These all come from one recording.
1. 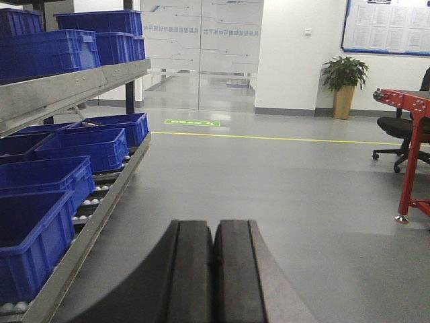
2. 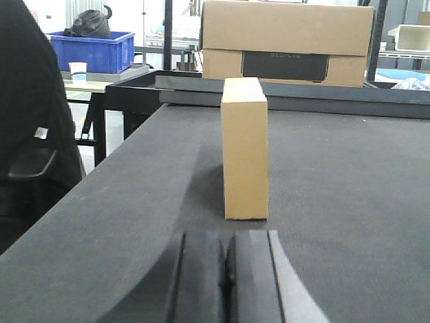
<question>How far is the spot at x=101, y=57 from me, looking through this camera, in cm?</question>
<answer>176 centimeters.</answer>
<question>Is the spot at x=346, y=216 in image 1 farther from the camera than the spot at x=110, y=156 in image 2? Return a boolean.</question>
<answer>True</answer>
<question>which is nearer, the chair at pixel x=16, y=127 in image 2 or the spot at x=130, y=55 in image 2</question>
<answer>The chair at pixel x=16, y=127 in image 2.</answer>
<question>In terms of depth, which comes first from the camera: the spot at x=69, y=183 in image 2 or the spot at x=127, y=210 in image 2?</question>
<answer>The spot at x=127, y=210 in image 2.</answer>
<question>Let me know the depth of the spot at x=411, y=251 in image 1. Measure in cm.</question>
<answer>178 centimeters.</answer>
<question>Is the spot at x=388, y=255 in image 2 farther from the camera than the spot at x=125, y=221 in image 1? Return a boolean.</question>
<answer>False</answer>
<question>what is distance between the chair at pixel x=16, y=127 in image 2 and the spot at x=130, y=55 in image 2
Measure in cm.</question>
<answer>109 centimeters.</answer>
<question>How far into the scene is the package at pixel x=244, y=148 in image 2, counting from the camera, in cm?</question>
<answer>48 centimeters.</answer>
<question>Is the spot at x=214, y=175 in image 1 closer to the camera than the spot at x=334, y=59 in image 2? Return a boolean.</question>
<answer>False</answer>
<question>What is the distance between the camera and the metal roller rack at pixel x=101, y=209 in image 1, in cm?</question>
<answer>137 centimeters.</answer>
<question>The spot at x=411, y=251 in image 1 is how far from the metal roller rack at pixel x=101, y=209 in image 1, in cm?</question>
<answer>160 centimeters.</answer>
